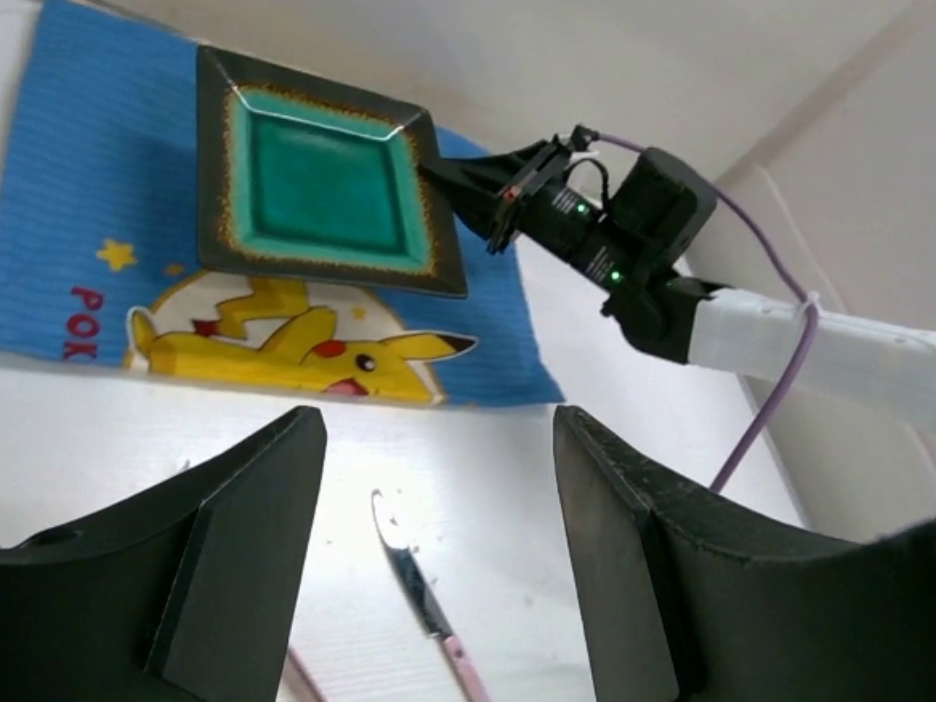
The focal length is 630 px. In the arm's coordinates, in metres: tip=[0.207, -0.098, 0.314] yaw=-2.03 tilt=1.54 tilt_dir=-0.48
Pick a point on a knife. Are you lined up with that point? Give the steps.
Knife: pixel (396, 544)
Spot straight below the gripper: (174, 651)
Gap right in the picture ≈ 0.139 m
Gap up in the picture ≈ 0.089 m
Picture right, in the arm's axes = (cos(yaw), sin(yaw)) = (cos(-2.03), sin(-2.03)) = (-0.443, -0.896)
Picture up, in the arm's axes = (-sin(yaw), cos(yaw)) = (0.896, -0.443)
Move = gap right · picture right + gap up · picture up = 0.139 · (-0.443, -0.896) + 0.089 · (0.896, -0.443) = (0.018, -0.164) m
Target = tip + move = (0.207, -0.098) + (0.018, -0.164) = (0.225, -0.262) m
Length of the move = √(0.018² + (-0.164)²) = 0.165 m
Lined up (within 0.02 m)? 0.165 ≥ 0.02, so no
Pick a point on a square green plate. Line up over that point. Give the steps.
Square green plate: pixel (314, 194)
Spot straight below the gripper: (174, 651)
Gap right in the picture ≈ 0.007 m
Gap up in the picture ≈ 0.302 m
Picture right, in the arm's axes = (cos(yaw), sin(yaw)) = (cos(-2.03), sin(-2.03)) = (-0.443, -0.896)
Picture up, in the arm's axes = (-sin(yaw), cos(yaw)) = (0.896, -0.443)
Move = gap right · picture right + gap up · picture up = 0.007 · (-0.443, -0.896) + 0.302 · (0.896, -0.443) = (0.267, -0.140) m
Target = tip + move = (0.207, -0.098) + (0.267, -0.140) = (0.474, -0.238) m
Length of the move = √(0.267² + (-0.140)²) = 0.301 m
Lined up already (within 0.02 m)? 0.301 ≥ 0.02, so no
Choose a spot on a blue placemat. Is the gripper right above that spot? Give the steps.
Blue placemat: pixel (93, 279)
Spot straight below the gripper: (174, 651)
Gap right in the picture ≈ -0.115 m
Gap up in the picture ≈ 0.229 m
Picture right, in the arm's axes = (cos(yaw), sin(yaw)) = (cos(-2.03), sin(-2.03)) = (-0.443, -0.896)
Picture up, in the arm's axes = (-sin(yaw), cos(yaw)) = (0.896, -0.443)
Move = gap right · picture right + gap up · picture up = -0.115 · (-0.443, -0.896) + 0.229 · (0.896, -0.443) = (0.256, 0.002) m
Target = tip + move = (0.207, -0.098) + (0.256, 0.002) = (0.463, -0.096) m
Length of the move = √(0.256² + 0.002²) = 0.256 m
Lined up (within 0.02 m)? 0.256 ≥ 0.02, so no
